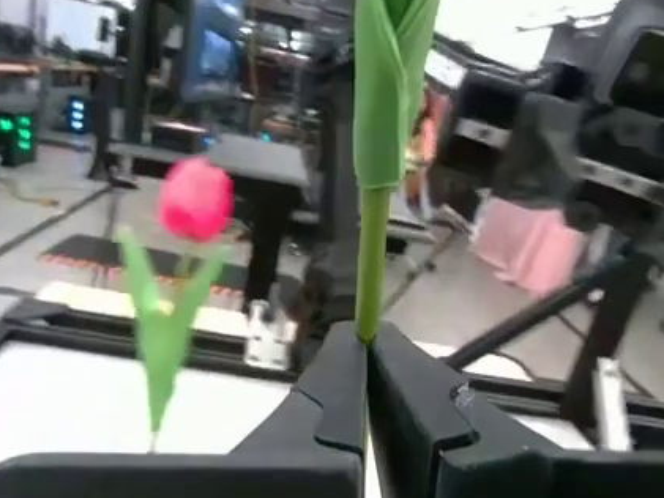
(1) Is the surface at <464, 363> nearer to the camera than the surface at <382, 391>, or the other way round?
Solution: The surface at <382, 391>
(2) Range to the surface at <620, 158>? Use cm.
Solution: About 28.6 cm
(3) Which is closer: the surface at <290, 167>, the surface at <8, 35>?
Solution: The surface at <290, 167>
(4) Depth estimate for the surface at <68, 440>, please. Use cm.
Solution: About 45.7 cm
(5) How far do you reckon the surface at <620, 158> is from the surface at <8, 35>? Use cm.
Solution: About 559.8 cm
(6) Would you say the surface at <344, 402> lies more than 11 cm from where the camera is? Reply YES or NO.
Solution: NO
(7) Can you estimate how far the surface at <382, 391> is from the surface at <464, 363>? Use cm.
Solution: About 62.5 cm
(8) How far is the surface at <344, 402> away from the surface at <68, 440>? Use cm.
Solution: About 48.5 cm
